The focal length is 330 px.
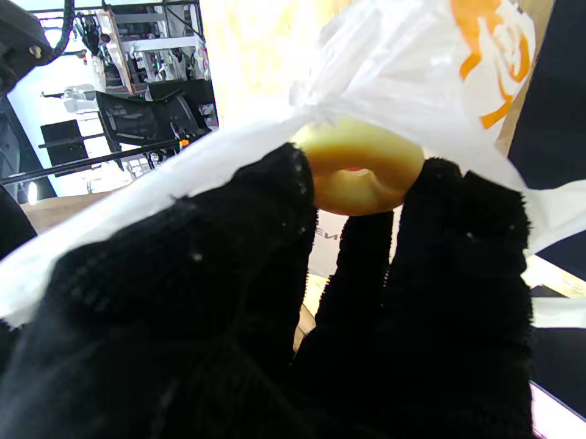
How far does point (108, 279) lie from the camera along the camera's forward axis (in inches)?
2.48

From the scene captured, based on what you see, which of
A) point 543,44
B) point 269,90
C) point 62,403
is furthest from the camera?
point 269,90

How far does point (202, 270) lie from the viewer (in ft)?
0.224

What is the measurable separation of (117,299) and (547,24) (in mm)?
209

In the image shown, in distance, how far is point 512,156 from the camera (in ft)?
0.606

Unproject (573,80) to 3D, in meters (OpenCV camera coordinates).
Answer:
(0.131, -0.065, 0.151)

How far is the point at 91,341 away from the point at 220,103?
0.740 metres

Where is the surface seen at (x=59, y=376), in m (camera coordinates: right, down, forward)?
(-0.040, 0.027, 0.057)

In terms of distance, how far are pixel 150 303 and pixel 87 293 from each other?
0.011 m

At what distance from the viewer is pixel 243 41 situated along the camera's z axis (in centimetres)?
53.6

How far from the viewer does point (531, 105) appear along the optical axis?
170mm

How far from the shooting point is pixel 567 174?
16.3 centimetres

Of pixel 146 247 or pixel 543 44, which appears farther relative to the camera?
pixel 543 44

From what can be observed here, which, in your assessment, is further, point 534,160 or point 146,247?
point 534,160

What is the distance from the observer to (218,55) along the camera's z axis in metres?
0.662

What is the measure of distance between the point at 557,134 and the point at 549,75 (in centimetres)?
2.9

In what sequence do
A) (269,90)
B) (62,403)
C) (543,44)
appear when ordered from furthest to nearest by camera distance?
(269,90), (543,44), (62,403)

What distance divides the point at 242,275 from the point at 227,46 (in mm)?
628

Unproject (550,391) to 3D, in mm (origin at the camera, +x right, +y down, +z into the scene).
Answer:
(122, 82, 152)

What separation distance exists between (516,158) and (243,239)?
0.178 m

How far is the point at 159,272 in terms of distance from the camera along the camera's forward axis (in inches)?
2.58

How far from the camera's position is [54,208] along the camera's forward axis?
91.3cm
